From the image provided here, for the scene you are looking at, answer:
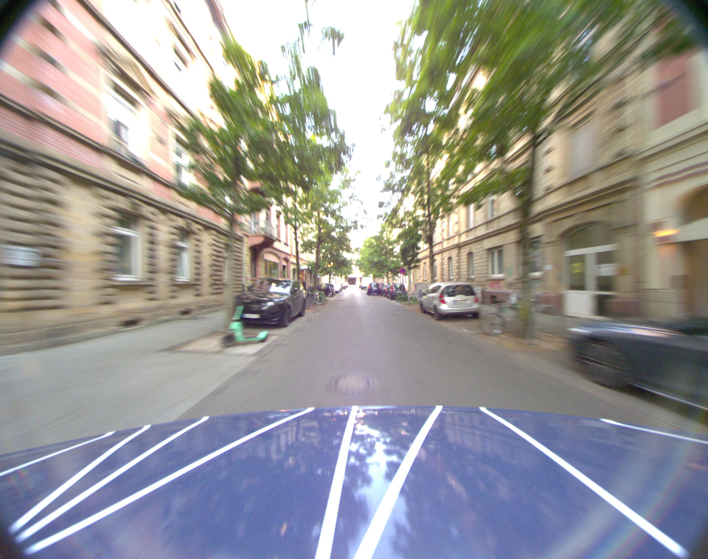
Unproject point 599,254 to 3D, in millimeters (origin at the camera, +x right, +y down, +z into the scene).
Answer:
(8336, -958, 8486)

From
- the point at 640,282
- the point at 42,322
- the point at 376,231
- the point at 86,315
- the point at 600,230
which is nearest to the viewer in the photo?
the point at 42,322

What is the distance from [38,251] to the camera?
519cm

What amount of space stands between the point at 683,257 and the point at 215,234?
16.5 meters

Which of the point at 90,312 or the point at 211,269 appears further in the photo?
the point at 211,269

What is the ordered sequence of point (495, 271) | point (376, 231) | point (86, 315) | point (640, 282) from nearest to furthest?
point (86, 315) < point (640, 282) < point (495, 271) < point (376, 231)

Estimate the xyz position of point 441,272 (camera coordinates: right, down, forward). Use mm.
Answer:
(7921, -924, 22823)

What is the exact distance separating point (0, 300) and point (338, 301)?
61.3ft

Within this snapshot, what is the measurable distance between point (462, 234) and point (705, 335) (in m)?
17.1

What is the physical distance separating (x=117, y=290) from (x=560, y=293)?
49.4 feet

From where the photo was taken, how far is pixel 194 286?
10256 mm

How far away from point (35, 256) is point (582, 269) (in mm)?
15570

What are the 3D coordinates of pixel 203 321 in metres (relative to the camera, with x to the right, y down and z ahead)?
(-6.14, 1.60, 10.05)

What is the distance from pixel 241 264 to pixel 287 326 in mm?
7932

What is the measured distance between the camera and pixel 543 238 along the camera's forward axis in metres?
10.7

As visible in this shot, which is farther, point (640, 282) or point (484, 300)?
point (484, 300)

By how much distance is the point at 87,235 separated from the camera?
6251 mm

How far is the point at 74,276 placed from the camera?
19.5ft

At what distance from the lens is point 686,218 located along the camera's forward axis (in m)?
6.53

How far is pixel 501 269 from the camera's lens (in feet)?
48.3

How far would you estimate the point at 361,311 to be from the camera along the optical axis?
15.2 m

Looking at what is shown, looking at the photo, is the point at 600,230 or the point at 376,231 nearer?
the point at 600,230

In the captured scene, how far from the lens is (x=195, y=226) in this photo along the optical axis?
10.5m
